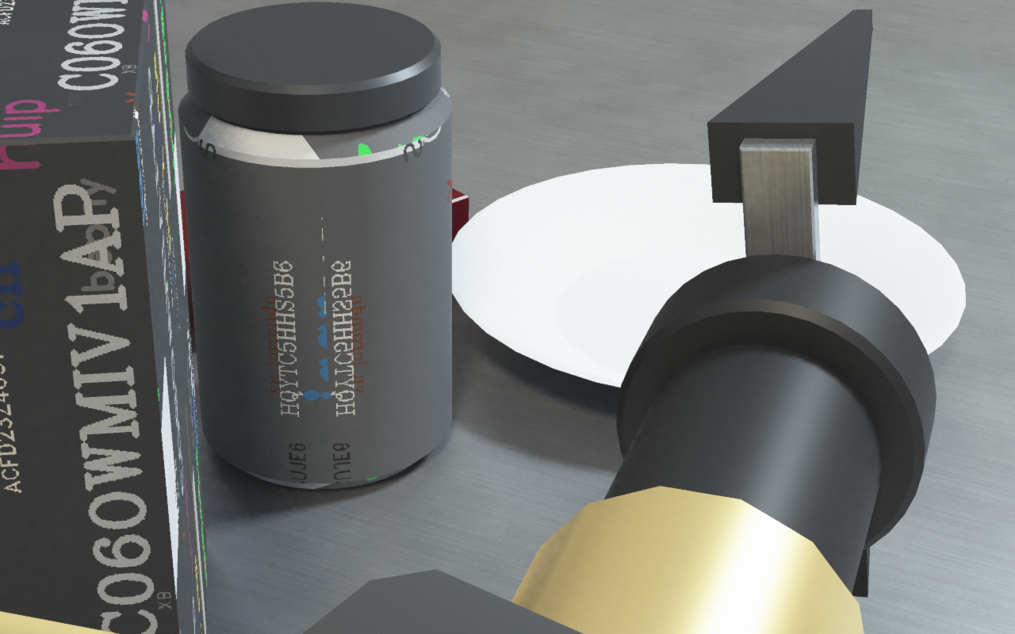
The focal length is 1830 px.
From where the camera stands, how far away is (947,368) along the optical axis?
641mm

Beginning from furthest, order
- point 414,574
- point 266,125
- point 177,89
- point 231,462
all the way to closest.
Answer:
point 177,89, point 231,462, point 266,125, point 414,574

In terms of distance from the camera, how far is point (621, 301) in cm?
67.3

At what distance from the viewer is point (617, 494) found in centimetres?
31.5

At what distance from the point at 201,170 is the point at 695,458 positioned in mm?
255

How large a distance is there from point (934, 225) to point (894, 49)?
20.8cm

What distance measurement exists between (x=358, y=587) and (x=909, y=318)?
23.1 cm

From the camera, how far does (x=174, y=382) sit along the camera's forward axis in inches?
16.07

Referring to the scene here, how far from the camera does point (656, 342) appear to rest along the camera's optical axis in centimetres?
35.8

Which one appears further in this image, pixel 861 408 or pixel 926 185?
pixel 926 185

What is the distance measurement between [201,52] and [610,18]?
0.465 meters

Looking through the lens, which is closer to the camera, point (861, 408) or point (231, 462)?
point (861, 408)

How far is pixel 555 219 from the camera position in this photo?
0.706 m

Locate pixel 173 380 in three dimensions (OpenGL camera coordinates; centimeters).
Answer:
(-7.3, -1.4, -40.2)

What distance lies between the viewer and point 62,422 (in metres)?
0.345

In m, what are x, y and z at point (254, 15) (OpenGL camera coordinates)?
(-0.077, 0.091, -0.554)

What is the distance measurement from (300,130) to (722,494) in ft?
0.792

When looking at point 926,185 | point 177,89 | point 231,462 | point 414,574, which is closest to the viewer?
point 414,574

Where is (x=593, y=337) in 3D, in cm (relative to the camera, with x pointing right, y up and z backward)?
(3.1, -0.7, -64.9)

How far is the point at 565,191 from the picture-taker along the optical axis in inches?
28.22

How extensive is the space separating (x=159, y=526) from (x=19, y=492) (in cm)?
2.8

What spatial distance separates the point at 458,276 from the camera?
64.7 centimetres

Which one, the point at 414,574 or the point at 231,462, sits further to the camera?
the point at 231,462
